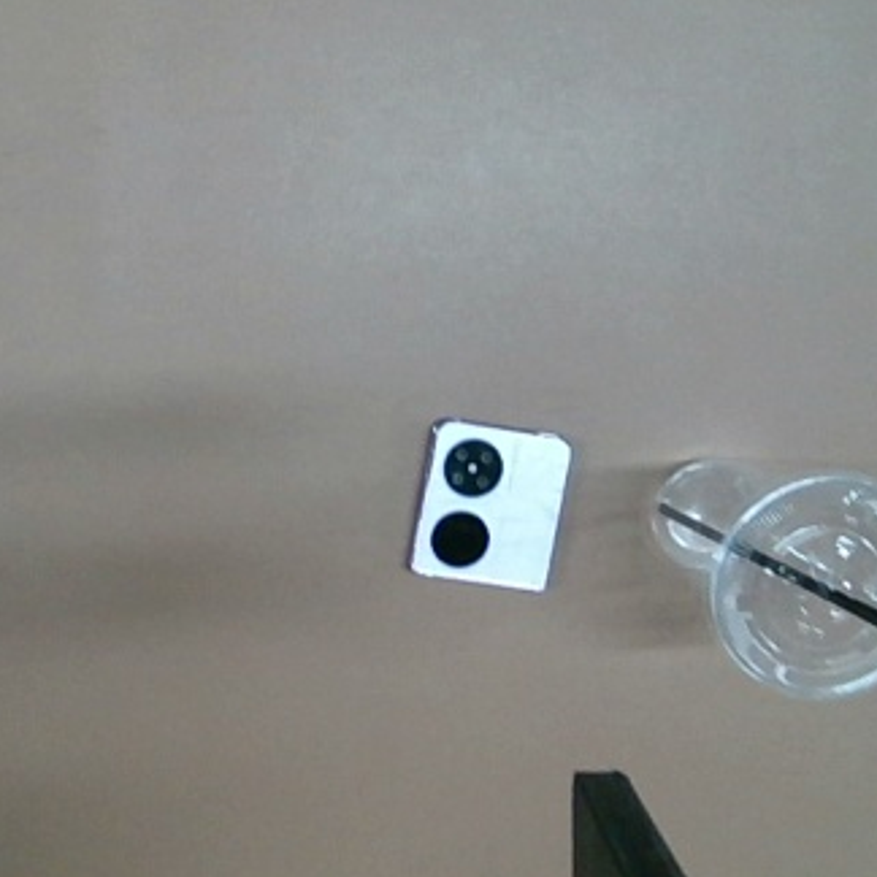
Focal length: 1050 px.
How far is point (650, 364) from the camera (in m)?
0.56
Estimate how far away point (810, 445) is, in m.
0.57
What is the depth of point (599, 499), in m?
0.57
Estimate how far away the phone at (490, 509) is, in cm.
57.5
